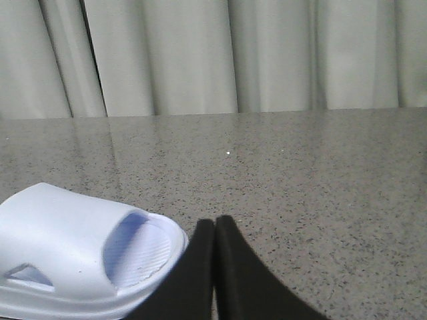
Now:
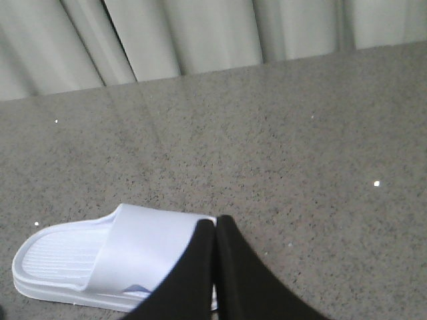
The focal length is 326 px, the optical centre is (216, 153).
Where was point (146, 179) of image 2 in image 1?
[87, 188]
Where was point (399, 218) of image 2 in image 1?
[376, 236]
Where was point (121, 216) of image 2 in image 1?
[37, 192]
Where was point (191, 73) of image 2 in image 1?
[165, 114]
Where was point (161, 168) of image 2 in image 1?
[109, 180]
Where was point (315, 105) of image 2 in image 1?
[286, 142]
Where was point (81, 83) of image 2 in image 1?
[48, 111]
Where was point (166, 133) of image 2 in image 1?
[124, 153]
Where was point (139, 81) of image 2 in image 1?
[109, 116]
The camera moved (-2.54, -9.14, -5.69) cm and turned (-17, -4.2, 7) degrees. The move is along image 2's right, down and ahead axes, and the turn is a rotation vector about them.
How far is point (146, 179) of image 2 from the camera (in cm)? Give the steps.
Same point in image 1: (87, 188)
Lens distortion: small
Corrected for the turn = (87, 188) rotated by (17, 4.2, -7) degrees = (113, 105)
Disparity in y = 105 - 179 = -74 px
Pixels from centre = 105 - 153 = -48 px
Depth = (focal length * move down - pixels from centre * move ahead) / disparity = (326 * (-9.14) - (-48) * (-5.69)) / (-74) = (-2979.64 - 273.12) / (-74) = -3252.76 / (-74) = 44.0 cm
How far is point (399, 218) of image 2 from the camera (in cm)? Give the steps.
Same point in image 1: (376, 236)
Lens distortion: small
Corrected for the turn = (376, 236) rotated by (17, 4.2, -7) degrees = (406, 117)
Disparity in y = 117 - 218 = -101 px
Pixels from centre = 117 - 153 = -36 px
Depth = (focal length * move down - pixels from centre * move ahead) / disparity = (326 * (-9.14) - (-36) * (-5.69)) / (-101) = (-2979.64 - 204.84) / (-101) = -3184.48 / (-101) = 31.5 cm
